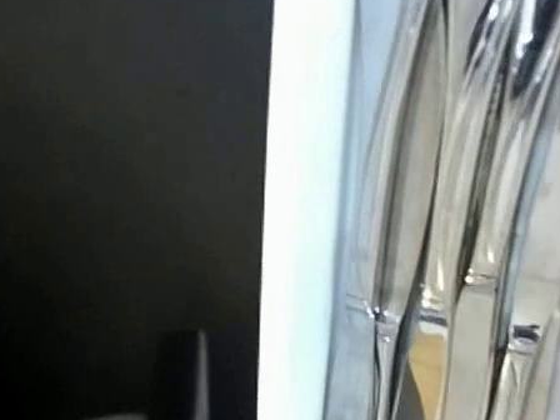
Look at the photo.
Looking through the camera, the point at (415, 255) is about 11 inches away.
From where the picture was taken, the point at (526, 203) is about 11 inches away.
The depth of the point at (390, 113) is 11 inches.
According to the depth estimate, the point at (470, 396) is 12 inches from the camera.
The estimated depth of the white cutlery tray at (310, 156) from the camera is 10 inches.
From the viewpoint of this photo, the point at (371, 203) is 11 inches away.
